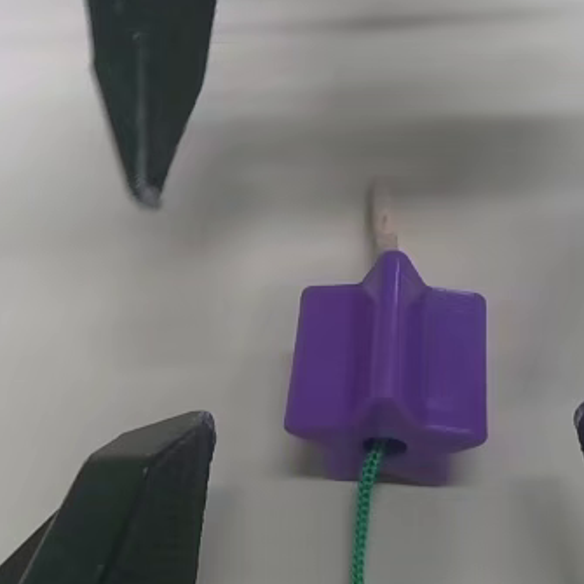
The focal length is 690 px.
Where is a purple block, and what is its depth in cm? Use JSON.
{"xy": [391, 347], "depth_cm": 10.0}
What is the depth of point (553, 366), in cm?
12.2
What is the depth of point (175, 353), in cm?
13.1
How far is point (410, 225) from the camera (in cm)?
14.6
